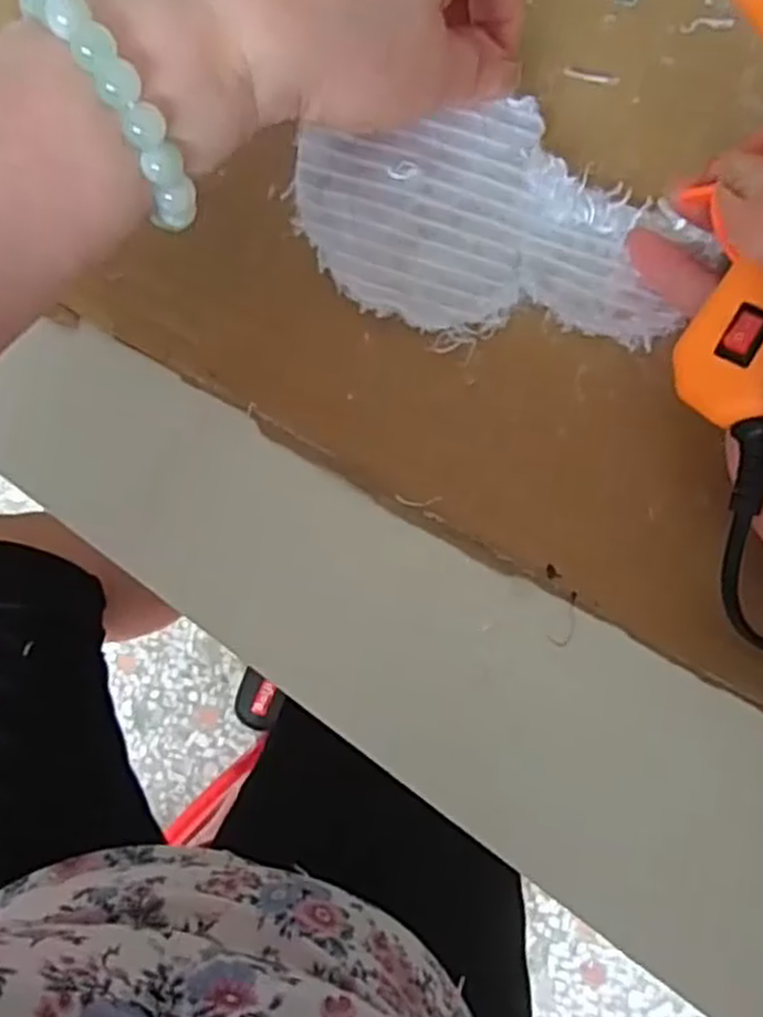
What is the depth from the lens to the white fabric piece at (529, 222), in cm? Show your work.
Edge pixels: (295, 225), (712, 245)
Actual size across the line of sight: about 13.9 cm
Size in pixels = sqrt((712 - 295)^2 + (245 - 225)^2) = 417 px
Focal length: about 830 px
Distance = focal length * actual size / size in pixels = 830 * 13.9 / 417 = 27.7 cm
